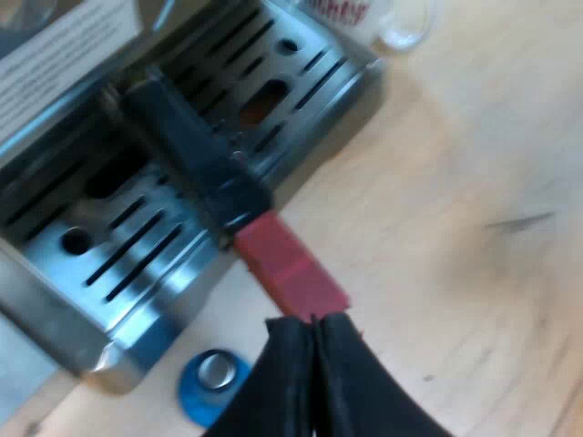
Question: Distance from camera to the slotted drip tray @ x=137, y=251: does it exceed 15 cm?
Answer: yes

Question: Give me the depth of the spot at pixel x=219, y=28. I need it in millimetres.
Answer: 427 mm

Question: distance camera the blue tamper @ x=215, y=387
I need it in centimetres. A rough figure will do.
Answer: 30 cm

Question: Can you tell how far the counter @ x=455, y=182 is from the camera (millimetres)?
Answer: 460 mm

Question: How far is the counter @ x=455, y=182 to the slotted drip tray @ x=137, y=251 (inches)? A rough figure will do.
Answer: 10 in

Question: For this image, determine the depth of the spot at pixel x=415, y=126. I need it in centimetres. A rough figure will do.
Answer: 48 cm

